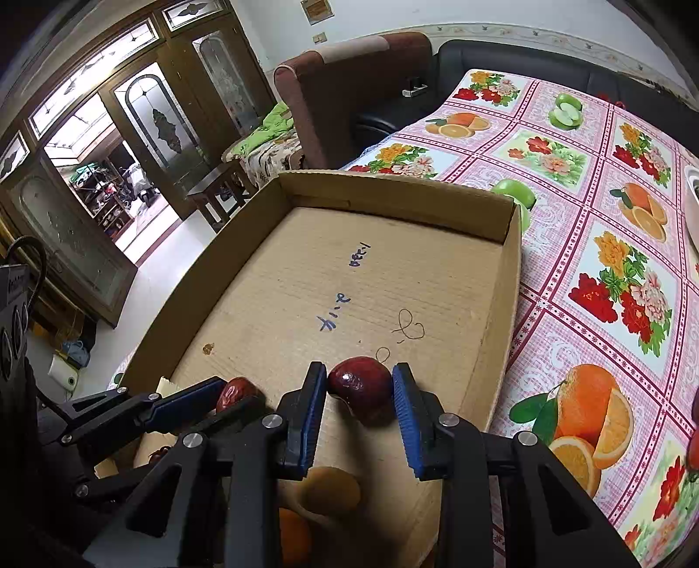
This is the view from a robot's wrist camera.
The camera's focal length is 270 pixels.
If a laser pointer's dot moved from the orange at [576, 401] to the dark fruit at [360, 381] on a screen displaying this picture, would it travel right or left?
Left

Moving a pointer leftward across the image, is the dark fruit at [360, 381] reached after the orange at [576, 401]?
Yes

